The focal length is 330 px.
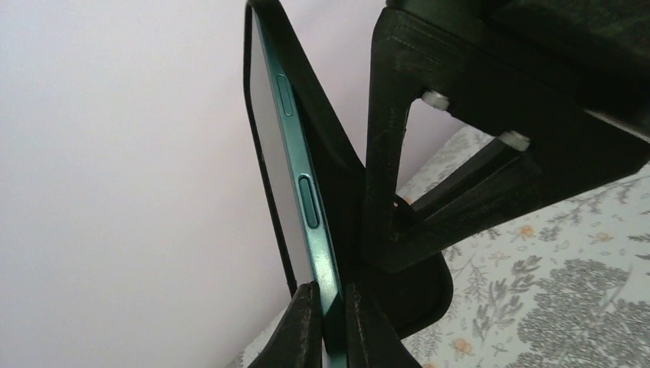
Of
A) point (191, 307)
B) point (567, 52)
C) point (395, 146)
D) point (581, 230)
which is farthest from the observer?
point (191, 307)

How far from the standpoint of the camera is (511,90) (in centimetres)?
7.0

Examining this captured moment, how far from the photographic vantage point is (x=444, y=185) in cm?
11.8

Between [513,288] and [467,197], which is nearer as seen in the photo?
[467,197]

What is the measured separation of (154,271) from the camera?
393mm

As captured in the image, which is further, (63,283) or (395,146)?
(63,283)

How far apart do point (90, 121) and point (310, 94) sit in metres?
0.30

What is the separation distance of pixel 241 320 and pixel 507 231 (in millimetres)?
373

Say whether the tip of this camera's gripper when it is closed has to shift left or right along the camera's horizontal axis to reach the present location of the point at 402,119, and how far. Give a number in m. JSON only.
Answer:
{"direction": "right", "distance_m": 0.018}

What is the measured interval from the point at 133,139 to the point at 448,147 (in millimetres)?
434

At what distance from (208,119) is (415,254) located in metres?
0.31

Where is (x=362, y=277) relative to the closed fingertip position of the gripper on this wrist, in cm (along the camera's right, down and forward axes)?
(1.2, 0.1, 2.9)

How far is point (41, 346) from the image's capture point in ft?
1.19

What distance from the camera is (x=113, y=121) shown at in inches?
12.70

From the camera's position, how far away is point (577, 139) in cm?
7.1

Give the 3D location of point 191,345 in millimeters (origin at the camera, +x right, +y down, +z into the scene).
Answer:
(-186, 224, 454)

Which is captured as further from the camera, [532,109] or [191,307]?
[191,307]

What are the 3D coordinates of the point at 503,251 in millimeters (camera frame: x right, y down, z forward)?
(196, 75, 366)

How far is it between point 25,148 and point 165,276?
194mm

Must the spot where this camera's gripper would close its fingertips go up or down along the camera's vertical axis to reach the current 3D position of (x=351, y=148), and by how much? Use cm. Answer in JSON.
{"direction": "up", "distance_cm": 4.6}

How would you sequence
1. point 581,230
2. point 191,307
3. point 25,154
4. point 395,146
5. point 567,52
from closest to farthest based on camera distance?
point 567,52 → point 395,146 → point 25,154 → point 581,230 → point 191,307

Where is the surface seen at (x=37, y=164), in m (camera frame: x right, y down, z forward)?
(-0.270, -0.017, 0.307)

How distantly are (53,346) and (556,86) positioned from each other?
50.7cm

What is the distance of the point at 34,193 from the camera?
313mm

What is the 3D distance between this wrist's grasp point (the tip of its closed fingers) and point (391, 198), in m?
0.04

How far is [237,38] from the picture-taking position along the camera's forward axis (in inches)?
13.69

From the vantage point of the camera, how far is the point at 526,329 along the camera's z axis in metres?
0.31
